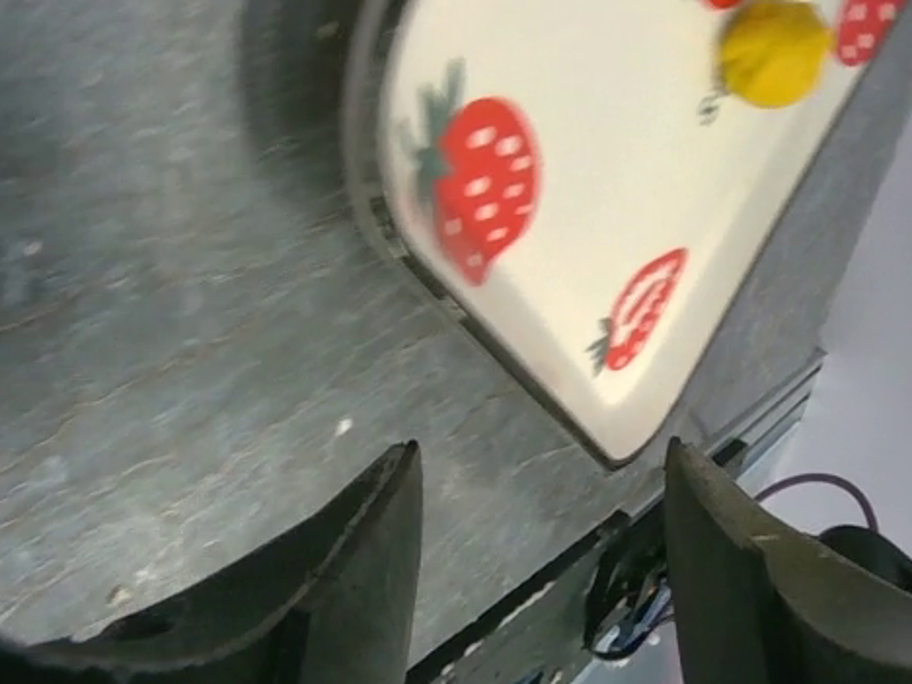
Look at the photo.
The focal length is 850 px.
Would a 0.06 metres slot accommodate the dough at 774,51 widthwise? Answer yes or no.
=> yes
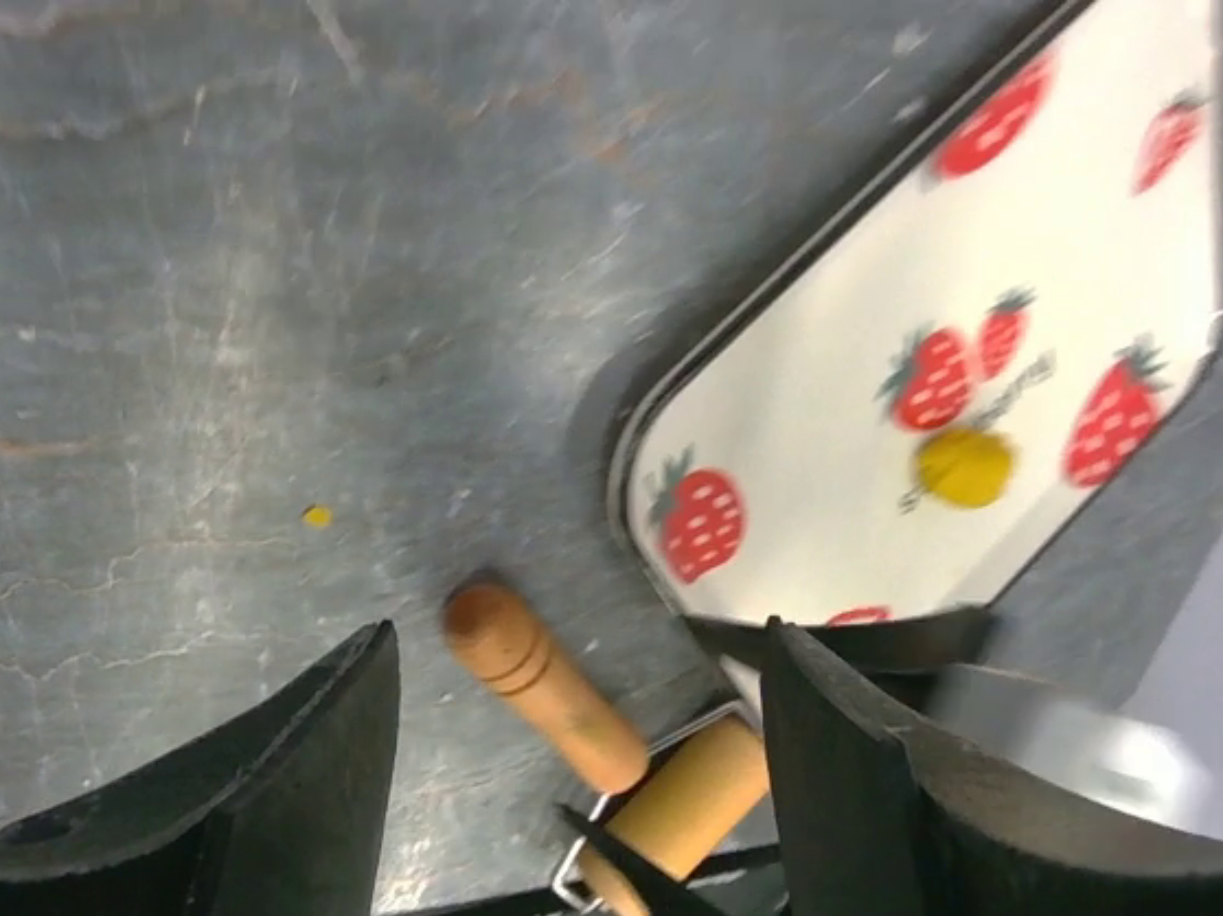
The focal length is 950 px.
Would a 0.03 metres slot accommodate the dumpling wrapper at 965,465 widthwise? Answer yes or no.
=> no
